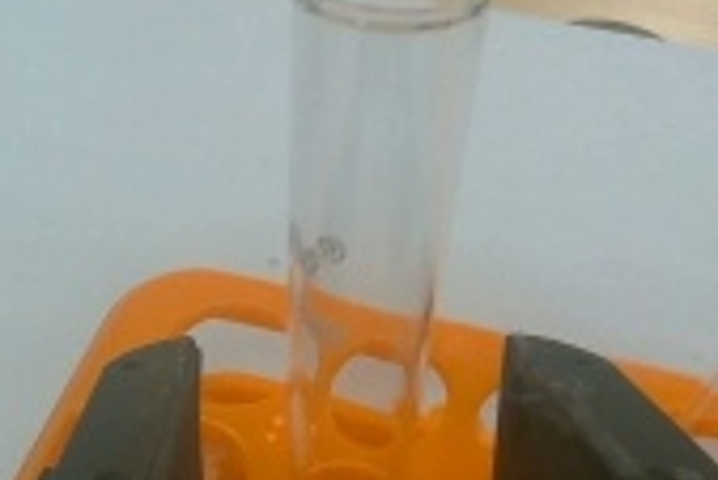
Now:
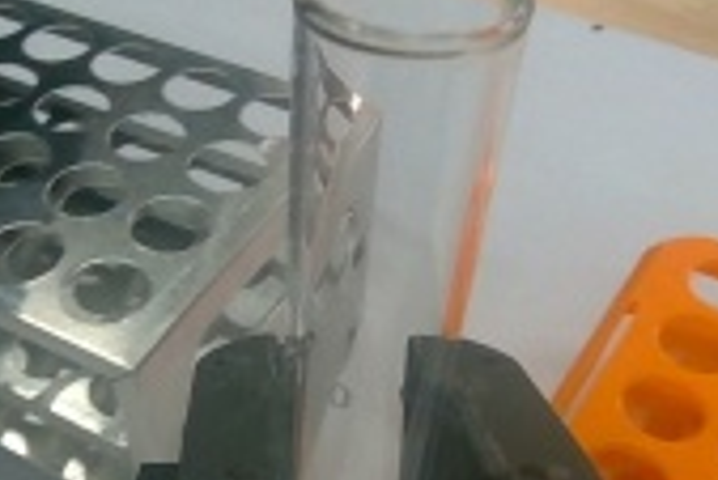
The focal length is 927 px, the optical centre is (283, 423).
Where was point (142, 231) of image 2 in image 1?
out of view
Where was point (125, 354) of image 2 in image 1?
out of view
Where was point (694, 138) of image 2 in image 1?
[268, 83]
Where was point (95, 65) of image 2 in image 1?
out of view
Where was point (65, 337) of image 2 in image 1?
out of view
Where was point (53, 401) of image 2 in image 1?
out of view
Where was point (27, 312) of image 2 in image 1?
out of view
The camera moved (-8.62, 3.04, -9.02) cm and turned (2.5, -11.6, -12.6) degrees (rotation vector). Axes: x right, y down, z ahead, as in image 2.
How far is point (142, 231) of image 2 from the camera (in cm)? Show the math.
Same point in image 1: out of view, so can't triangulate
Estimated depth ≈ 20.4 cm
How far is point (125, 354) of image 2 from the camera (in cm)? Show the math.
Same point in image 1: out of view, so can't triangulate
Estimated depth ≈ 18.0 cm
